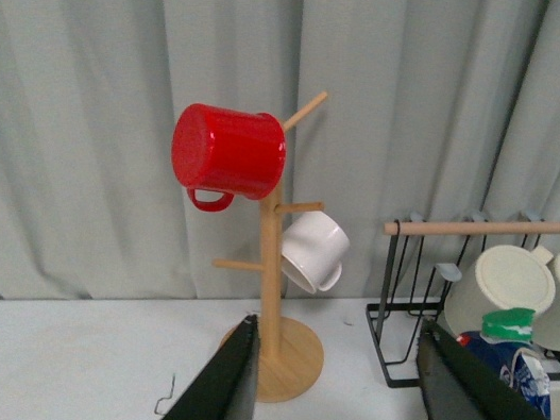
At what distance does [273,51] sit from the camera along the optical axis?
40.5cm

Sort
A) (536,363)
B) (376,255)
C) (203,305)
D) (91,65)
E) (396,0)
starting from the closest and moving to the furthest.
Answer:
(536,363), (396,0), (91,65), (376,255), (203,305)

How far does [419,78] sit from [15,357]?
0.56 m

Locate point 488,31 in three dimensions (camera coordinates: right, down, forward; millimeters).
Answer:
(195, -167, 397)

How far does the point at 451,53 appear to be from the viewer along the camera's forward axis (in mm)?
417

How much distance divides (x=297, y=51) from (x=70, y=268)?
39.3 centimetres

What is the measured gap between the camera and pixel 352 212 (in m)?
0.50

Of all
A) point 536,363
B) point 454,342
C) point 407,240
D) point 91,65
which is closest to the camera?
point 454,342

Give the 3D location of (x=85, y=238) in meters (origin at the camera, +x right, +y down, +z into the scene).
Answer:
(-0.232, 0.035, 0.511)

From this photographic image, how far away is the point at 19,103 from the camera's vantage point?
1.433ft

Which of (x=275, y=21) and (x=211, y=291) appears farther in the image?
(x=211, y=291)

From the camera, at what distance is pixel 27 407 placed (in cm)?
44.8

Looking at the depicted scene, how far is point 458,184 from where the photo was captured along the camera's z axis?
486 mm

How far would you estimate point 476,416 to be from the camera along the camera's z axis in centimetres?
7.0

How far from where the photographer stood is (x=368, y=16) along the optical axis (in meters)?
0.38

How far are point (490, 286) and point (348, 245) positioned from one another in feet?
0.48

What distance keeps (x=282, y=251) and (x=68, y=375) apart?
0.29m

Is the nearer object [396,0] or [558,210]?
[396,0]

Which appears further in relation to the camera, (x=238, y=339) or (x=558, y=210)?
(x=558, y=210)

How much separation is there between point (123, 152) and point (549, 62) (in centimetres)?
43.8

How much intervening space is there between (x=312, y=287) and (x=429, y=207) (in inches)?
7.03

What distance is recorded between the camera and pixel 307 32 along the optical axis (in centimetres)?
38.4

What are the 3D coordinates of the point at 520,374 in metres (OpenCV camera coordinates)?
(0.145, 0.099, 0.245)
